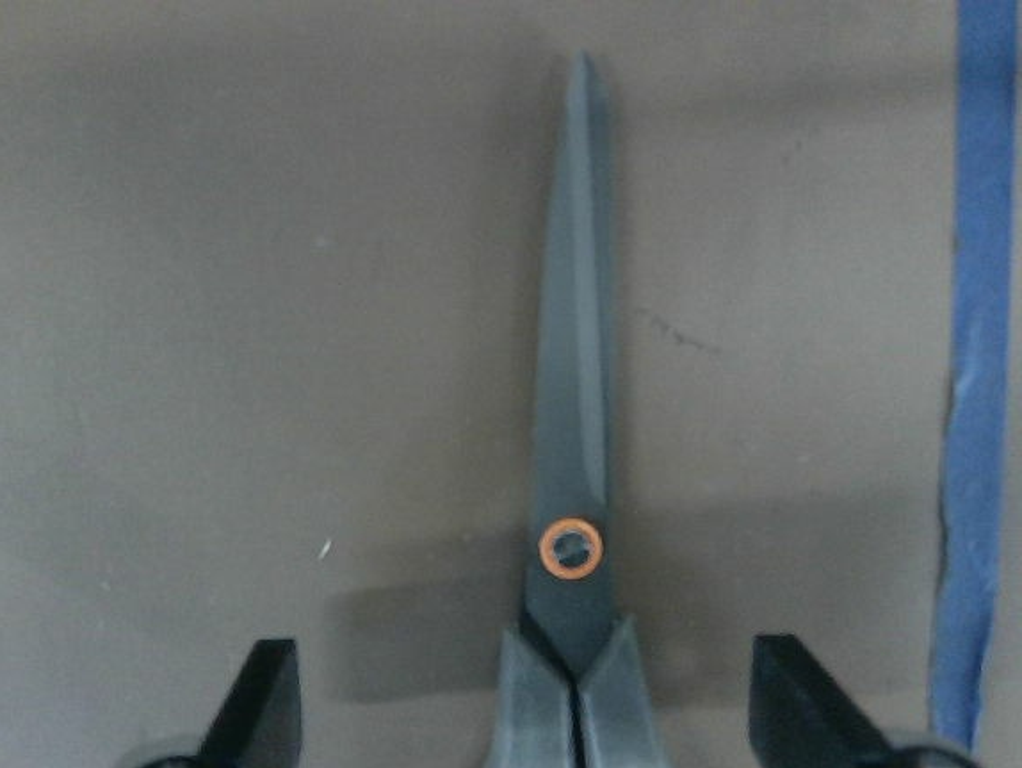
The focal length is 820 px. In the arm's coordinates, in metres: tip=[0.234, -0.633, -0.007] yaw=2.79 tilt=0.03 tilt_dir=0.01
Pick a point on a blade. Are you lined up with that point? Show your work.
Blade: at (568, 610)
Spot straight below the gripper: (520, 725)
Error right in the picture: about 0.008 m
Error up in the picture: about 0.027 m
Picture right, in the arm's axes = (cos(yaw), sin(yaw)) = (cos(2.79), sin(2.79)) = (-0.939, 0.344)
Picture up, in the arm's axes = (-sin(yaw), cos(yaw)) = (-0.344, -0.939)
Move = error right * picture right + error up * picture up = 0.008 * (-0.939, 0.344) + 0.027 * (-0.344, -0.939) = (-0.017, -0.023) m
Goal = tip + move = (0.234, -0.633) + (-0.017, -0.023) = (0.217, -0.656) m
Distance to move = sqrt((-0.017)^2 + (-0.023)^2) = 0.029 m
Lined up (within 0.02 m)? 0.029 >= 0.02, so no
